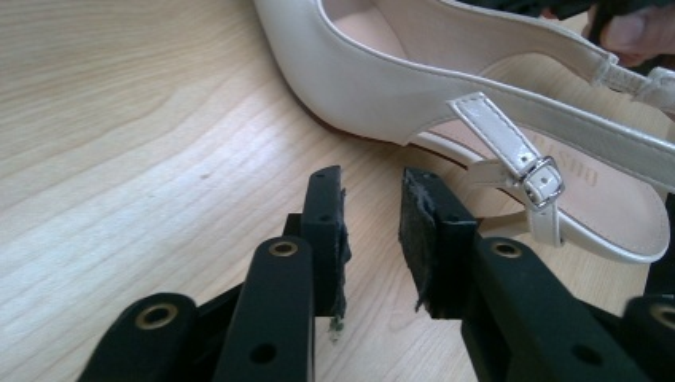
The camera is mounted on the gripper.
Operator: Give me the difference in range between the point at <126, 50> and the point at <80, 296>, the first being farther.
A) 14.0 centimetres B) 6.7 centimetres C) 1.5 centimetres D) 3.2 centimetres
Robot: D
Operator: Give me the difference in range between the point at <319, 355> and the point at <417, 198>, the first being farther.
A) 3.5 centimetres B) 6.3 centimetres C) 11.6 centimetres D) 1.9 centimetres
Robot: A
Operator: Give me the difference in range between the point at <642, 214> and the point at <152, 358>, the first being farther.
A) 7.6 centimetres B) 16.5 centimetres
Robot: A
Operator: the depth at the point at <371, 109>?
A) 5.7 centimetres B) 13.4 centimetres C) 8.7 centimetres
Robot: B
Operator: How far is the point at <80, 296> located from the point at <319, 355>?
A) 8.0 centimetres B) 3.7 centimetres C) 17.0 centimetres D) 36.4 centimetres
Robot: A
